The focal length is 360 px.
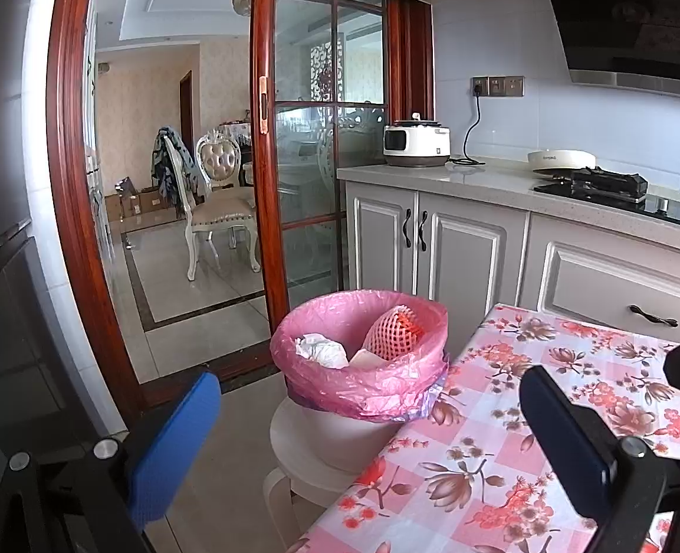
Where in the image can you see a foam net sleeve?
(393, 333)

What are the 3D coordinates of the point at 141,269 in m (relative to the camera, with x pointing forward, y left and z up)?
(2.806, 1.708, 0.053)

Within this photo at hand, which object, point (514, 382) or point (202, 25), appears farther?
point (202, 25)

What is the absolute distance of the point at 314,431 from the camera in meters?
0.504

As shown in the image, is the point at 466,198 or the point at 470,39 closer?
the point at 466,198

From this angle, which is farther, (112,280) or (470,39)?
(112,280)

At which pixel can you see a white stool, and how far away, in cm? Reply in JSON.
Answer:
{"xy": [312, 448], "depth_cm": 54.3}

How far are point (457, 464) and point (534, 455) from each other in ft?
0.304

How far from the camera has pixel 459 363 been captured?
0.524 m

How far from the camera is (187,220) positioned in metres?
2.397

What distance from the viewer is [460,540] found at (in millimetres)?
262

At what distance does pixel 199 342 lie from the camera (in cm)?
175.2

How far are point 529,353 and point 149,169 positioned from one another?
5585 millimetres

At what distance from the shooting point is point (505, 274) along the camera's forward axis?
91.2 cm

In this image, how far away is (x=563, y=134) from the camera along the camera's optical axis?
3.678 ft

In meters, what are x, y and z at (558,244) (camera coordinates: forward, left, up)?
(0.757, -0.518, 0.076)

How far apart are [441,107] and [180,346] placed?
1.737 meters

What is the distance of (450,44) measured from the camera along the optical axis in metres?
1.390

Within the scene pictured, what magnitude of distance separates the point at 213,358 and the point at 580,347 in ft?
4.970
